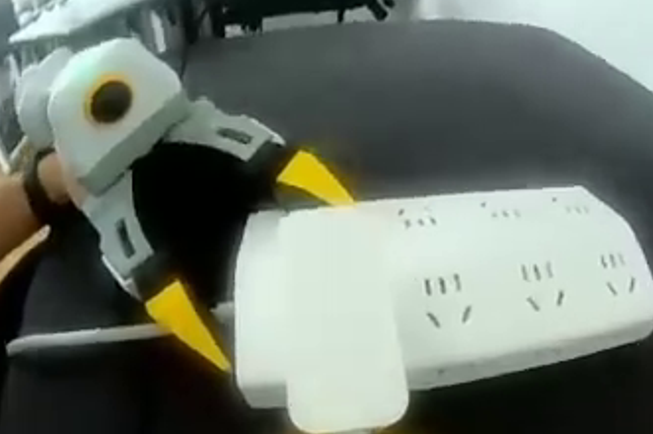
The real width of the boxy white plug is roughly 3.0 cm.
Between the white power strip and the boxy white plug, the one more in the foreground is the boxy white plug.
